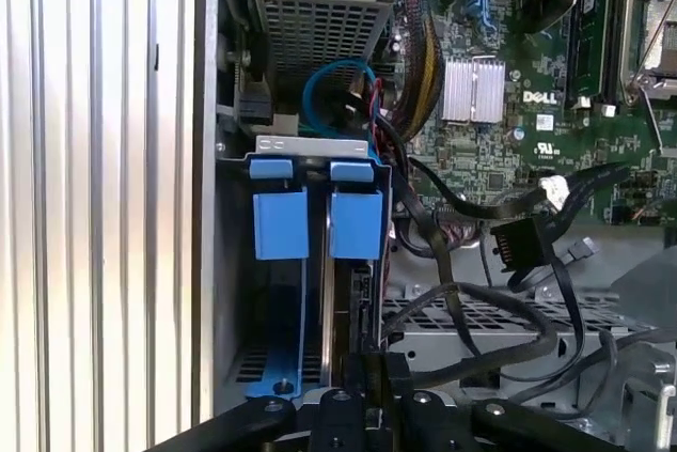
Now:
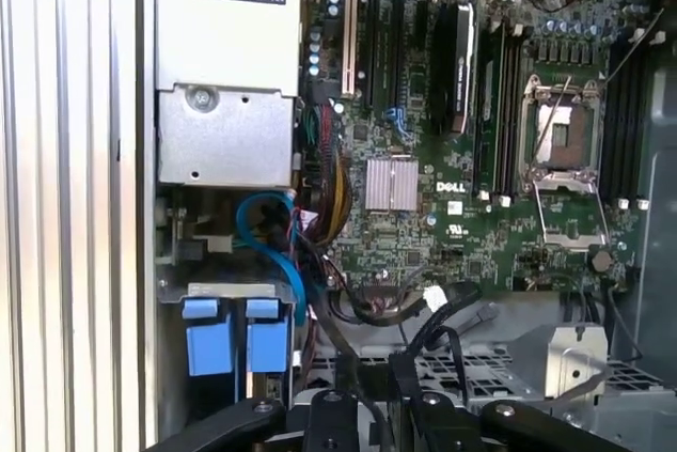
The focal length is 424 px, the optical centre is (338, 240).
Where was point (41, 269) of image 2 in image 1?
[69, 191]
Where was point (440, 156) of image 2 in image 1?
[528, 60]
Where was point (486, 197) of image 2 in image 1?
[587, 104]
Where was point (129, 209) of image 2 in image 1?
[168, 125]
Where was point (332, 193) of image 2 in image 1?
[420, 70]
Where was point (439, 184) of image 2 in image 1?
[526, 93]
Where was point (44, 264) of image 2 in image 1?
[73, 185]
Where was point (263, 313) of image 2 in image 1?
[353, 176]
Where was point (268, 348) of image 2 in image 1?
[357, 224]
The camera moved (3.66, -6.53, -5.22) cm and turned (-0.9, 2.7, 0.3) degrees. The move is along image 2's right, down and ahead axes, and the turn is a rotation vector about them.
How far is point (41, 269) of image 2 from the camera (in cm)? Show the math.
Same point in image 1: (69, 191)
Lens distortion: small
Corrected for the turn = (69, 191) rotated by (0.9, -2.7, -0.3) degrees = (39, 184)
Parallax in y = 184 - 269 = -85 px
Pixels from centre = 184 - 240 = -56 px
Depth = (focal length * move down - pixels from centre * move ahead) / parallax = (424 * (-6.53) - (-56) * (-5.22)) / (-85) = (-2768.72 - 292.32) / (-85) = -3061.04 / (-85) = 36.0 cm
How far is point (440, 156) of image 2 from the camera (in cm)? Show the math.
Same point in image 1: (528, 60)
Lens distortion: small
Corrected for the turn = (528, 60) rotated by (0.9, -2.7, -0.3) degrees = (505, 55)
Parallax in y = 55 - 156 = -101 px
Pixels from centre = 55 - 240 = -185 px
Depth = (focal length * move down - pixels from centre * move ahead) / parallax = (424 * (-6.53) - (-185) * (-5.22)) / (-101) = (-2768.72 - 965.7) / (-101) = -3734.42 / (-101) = 37.0 cm
